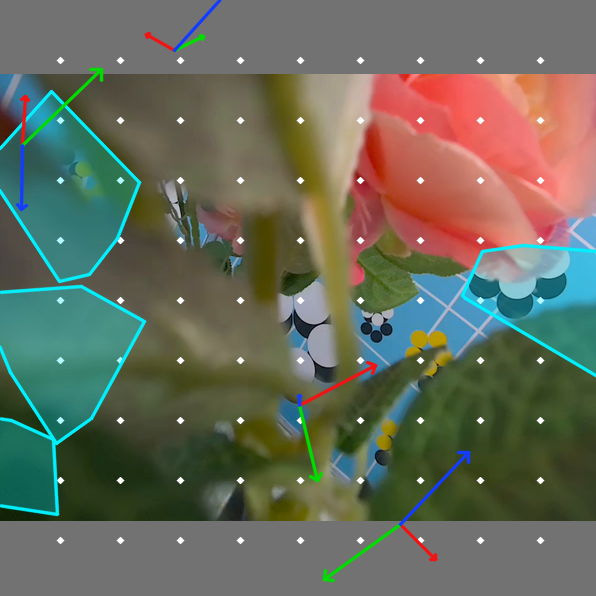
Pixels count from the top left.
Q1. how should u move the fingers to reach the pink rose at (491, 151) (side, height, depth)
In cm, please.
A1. right 3.9; up 8.3; forward 1.0

